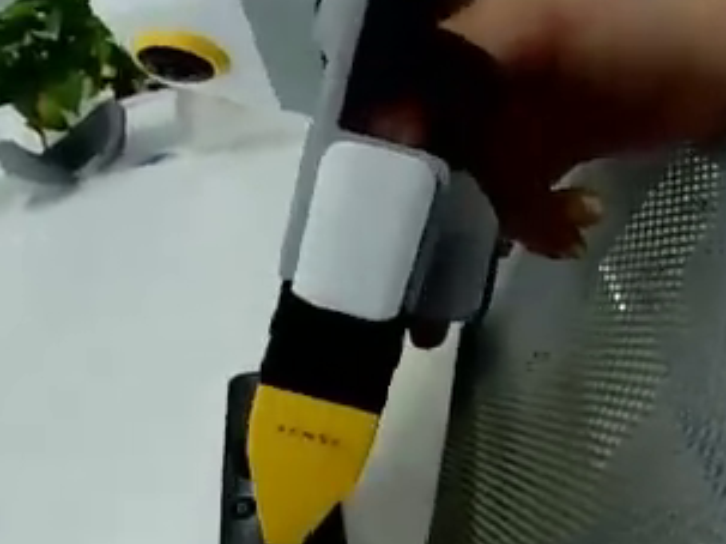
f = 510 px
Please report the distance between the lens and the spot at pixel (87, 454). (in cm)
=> 17.4 cm
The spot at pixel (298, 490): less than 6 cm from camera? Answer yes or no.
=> no
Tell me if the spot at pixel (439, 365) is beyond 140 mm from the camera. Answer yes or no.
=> yes
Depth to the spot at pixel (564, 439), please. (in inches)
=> 5.9 in
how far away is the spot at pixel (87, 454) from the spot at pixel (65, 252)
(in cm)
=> 24.0 cm
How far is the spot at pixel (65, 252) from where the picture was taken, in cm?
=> 35.7 cm
